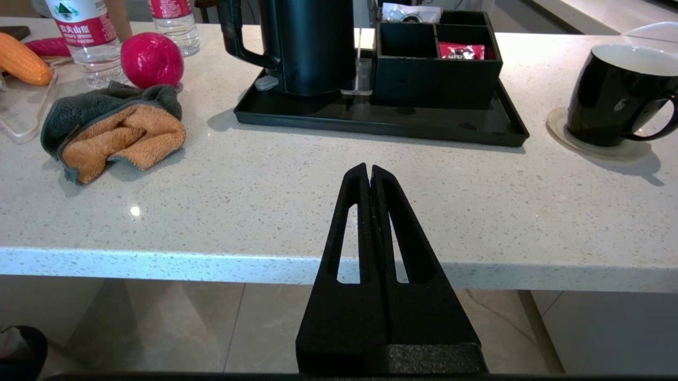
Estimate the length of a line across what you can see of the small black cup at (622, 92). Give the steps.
Actual size ≈ 11.7 cm
Edges: (622, 44), (622, 142)
Size in pixels = 142 − 44 = 98 px
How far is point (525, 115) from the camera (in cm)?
47.0
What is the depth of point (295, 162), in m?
0.39
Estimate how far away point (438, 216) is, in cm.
32.6
